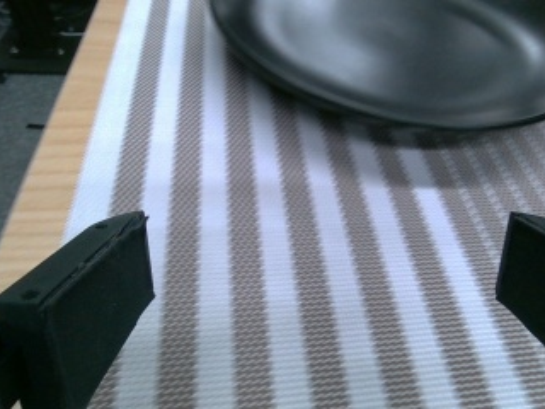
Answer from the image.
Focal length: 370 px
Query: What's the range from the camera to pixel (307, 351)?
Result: around 12.0 centimetres
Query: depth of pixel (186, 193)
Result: around 15.1 centimetres
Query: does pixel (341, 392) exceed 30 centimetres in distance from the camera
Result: no
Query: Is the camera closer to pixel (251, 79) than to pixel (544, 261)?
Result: no
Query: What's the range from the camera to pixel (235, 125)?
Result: around 17.6 centimetres
